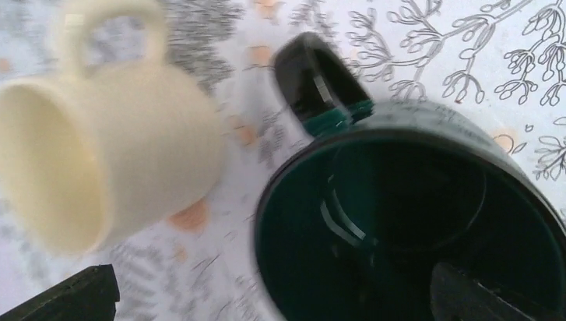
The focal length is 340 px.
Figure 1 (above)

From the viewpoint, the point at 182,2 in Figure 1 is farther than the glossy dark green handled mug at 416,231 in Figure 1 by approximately 2.5 centimetres.
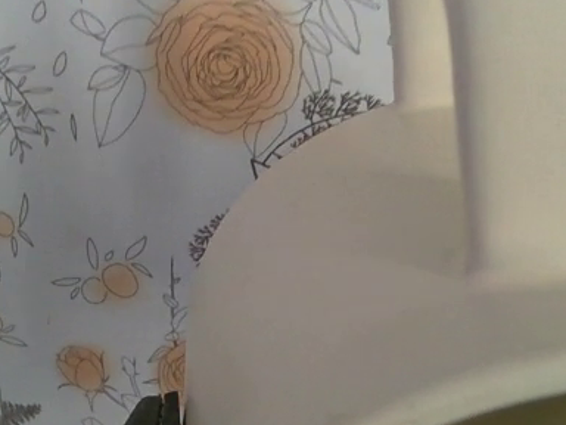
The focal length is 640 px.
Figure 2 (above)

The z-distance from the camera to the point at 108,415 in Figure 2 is 22.4 centimetres.
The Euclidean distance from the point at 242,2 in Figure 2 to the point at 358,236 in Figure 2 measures 12.1 centimetres.
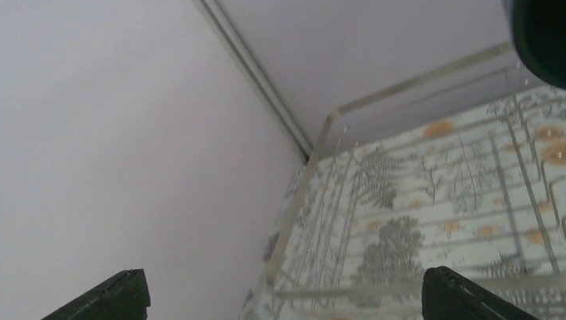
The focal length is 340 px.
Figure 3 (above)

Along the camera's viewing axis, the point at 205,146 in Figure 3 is 48.8 centimetres out.
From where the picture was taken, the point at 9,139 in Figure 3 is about 28.6 centimetres away.
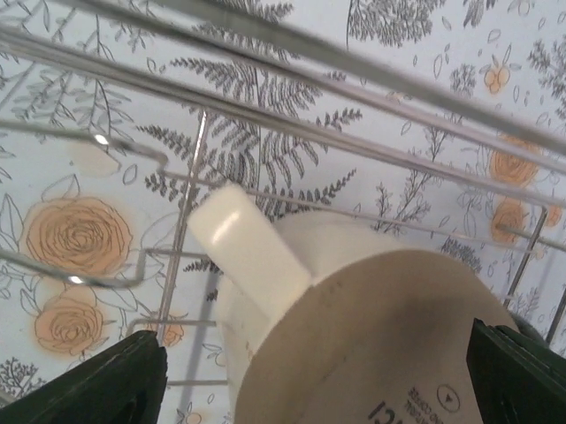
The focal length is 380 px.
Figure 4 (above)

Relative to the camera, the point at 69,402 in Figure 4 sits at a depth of 6.6 centimetres.
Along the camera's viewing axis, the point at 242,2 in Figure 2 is 17.1 centimetres out.
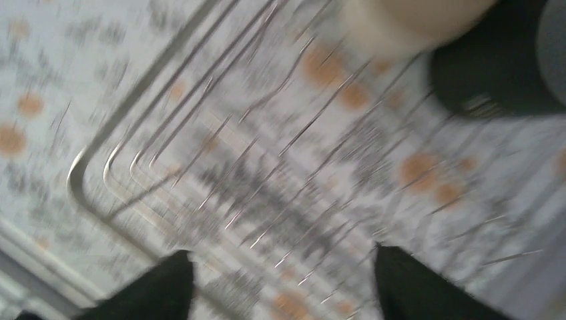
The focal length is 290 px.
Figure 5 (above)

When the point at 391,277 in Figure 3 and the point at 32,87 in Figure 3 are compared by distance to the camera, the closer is the point at 32,87 in Figure 3.
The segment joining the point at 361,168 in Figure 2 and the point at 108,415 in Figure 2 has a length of 17.8 centimetres.
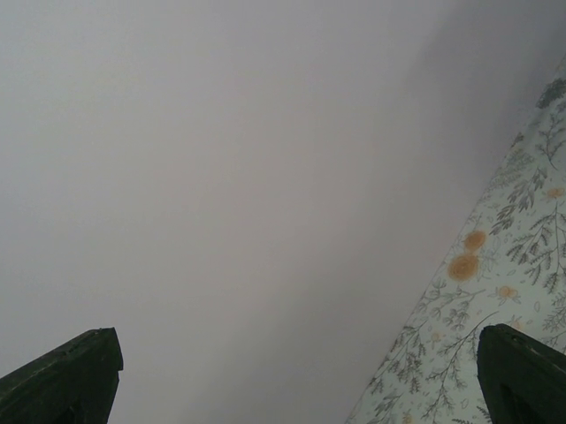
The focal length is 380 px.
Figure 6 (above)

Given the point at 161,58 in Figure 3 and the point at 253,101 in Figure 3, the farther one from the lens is the point at 253,101 in Figure 3.
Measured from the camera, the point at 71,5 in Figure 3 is 37.4 centimetres away.
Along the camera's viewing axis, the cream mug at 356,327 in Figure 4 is 9.1 centimetres out.
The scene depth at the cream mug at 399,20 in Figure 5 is 17.7 centimetres.
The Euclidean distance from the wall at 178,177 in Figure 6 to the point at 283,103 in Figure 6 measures 12.7 centimetres.
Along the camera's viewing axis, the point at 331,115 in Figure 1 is 10.8 centimetres out.
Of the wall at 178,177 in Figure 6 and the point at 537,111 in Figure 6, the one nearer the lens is the wall at 178,177 in Figure 6.
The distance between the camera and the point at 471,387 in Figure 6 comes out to 38.0 centimetres.
